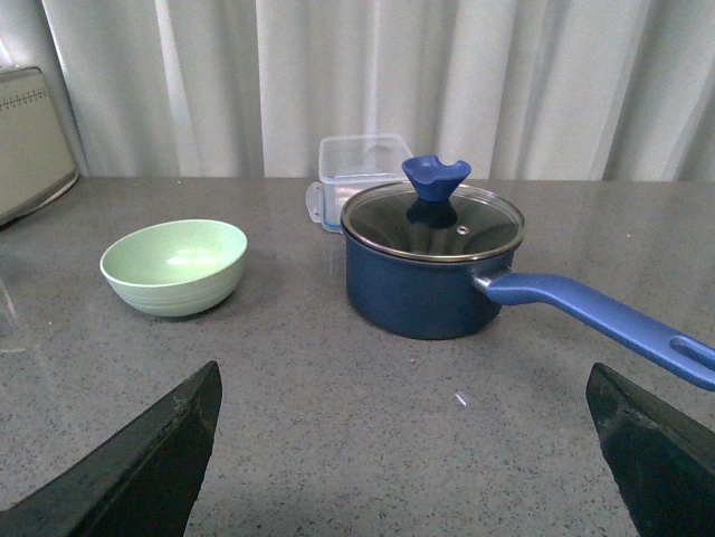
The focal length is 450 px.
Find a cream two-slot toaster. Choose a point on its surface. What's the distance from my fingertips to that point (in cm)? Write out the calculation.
Where the fingertips would meet: pixel (392, 374), depth: about 10.0 cm
Cream two-slot toaster: pixel (38, 168), depth: about 65.8 cm
Ahead = object depth - fingertip depth = 65.8 - 10.0 = 55.8 cm
Right of the fingertips: about -48.5 cm
Down from the fingertips: about -18.0 cm
Distance = sqrt(ahead^2 + right^2 + down^2) = sqrt(55.8^2 + (-48.5)^2 + (-18.0)^2) = 76.1 cm
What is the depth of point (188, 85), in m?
0.690
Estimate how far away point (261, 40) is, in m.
0.656
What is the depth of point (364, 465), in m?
0.293
